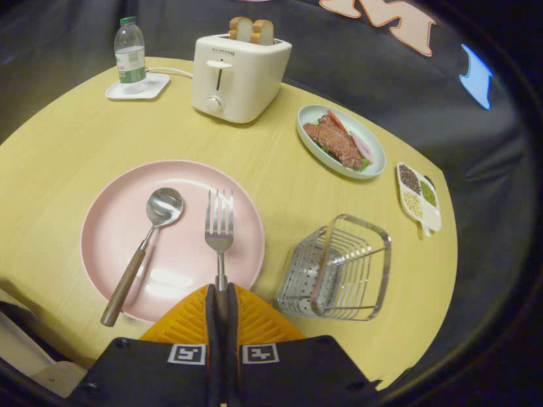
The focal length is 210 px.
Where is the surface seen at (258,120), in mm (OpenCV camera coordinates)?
(-19, -182, 383)

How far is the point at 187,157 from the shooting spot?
297mm

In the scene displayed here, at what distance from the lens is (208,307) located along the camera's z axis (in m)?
0.104

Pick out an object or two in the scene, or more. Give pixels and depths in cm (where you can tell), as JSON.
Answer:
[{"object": "spoon", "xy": [146, 247], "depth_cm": 19.9}, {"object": "white square coaster", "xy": [154, 88], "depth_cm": 36.3}, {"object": "oval dish", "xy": [339, 140], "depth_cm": 35.0}, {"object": "toaster", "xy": [238, 81], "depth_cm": 26.7}, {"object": "wire cutlery holder", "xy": [337, 269]}, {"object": "table", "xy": [30, 175]}]

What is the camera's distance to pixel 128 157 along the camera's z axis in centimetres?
26.7

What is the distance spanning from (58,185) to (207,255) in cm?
27.0

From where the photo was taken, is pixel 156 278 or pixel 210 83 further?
pixel 210 83

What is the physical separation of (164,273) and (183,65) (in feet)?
2.023

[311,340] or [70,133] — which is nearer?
[311,340]

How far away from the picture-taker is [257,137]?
358 mm

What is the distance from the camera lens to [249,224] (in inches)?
9.70

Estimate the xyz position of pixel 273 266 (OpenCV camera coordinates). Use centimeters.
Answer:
(0.5, 8.9, 25.3)

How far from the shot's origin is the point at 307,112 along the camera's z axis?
410mm

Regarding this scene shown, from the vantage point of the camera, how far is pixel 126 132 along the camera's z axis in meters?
0.288

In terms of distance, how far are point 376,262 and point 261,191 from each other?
0.735 feet

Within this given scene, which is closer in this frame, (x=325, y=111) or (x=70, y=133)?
(x=70, y=133)

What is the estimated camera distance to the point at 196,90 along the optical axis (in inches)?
11.94

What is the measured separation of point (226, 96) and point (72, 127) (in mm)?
323
